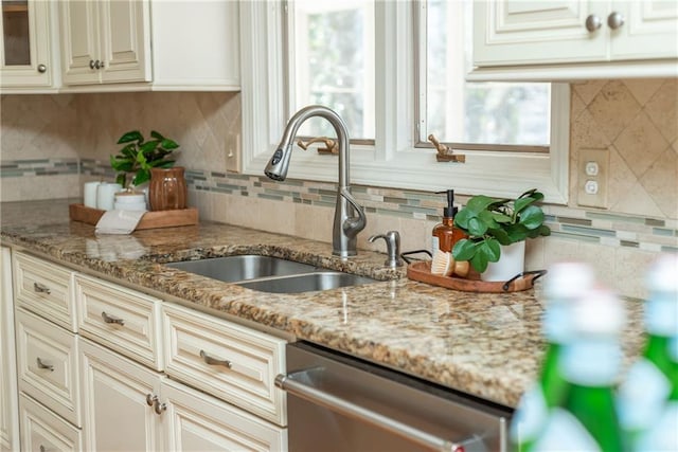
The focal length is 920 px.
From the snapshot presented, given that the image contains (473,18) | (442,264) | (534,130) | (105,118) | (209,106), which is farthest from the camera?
(534,130)

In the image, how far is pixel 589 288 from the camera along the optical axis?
0.63m

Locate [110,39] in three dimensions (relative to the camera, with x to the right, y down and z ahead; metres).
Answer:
(-0.74, -0.60, 3.00)

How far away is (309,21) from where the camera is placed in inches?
196

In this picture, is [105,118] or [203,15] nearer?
[203,15]

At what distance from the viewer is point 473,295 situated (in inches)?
74.6

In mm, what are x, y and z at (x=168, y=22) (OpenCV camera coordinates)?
(-522, -624, 2840)

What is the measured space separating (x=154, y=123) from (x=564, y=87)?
194 centimetres

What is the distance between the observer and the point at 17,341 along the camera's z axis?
310 centimetres

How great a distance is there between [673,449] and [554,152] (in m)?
1.37

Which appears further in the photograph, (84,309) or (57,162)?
(57,162)

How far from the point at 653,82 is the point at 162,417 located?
52.8 inches

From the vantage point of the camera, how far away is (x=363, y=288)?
1985 millimetres

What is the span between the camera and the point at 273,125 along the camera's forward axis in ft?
9.61

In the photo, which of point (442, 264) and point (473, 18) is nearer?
point (473, 18)

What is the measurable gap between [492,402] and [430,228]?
3.25 ft

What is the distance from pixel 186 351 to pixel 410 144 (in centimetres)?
82

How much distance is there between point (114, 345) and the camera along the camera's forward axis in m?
2.43

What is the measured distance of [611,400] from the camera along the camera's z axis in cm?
66

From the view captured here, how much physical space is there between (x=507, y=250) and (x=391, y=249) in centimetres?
40

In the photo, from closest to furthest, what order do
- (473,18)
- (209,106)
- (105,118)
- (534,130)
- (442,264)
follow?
(473,18)
(442,264)
(209,106)
(105,118)
(534,130)

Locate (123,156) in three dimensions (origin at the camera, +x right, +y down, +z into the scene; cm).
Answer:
(-78, -25, 337)

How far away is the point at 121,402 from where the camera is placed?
7.95 feet
